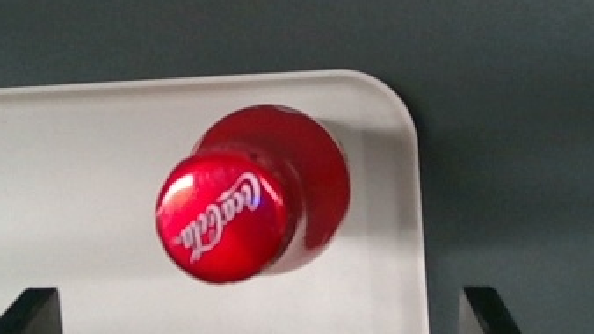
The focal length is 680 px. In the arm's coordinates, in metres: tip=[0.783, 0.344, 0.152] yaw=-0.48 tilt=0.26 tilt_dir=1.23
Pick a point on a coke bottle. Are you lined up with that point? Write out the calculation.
Coke bottle: pixel (250, 196)
Spot straight below the gripper: (292, 227)
Error right in the picture ≈ 0.003 m
Error up in the picture ≈ 0.025 m
Picture right, in the arm's axes = (cos(yaw), sin(yaw)) = (cos(-0.48), sin(-0.48)) = (0.887, -0.462)
Picture up, in the arm's axes = (-sin(yaw), cos(yaw)) = (0.462, 0.887)
Move = error right × picture right + error up × picture up = 0.003 × (0.887, -0.462) + 0.025 × (0.462, 0.887) = (0.014, 0.021) m
Goal = tip + move = (0.783, 0.344) + (0.014, 0.021) = (0.797, 0.365) m
Distance to move = √(0.014² + 0.021²) = 0.025 m
Lined up (within 0.02 m)? 0.025 ≥ 0.02, so no
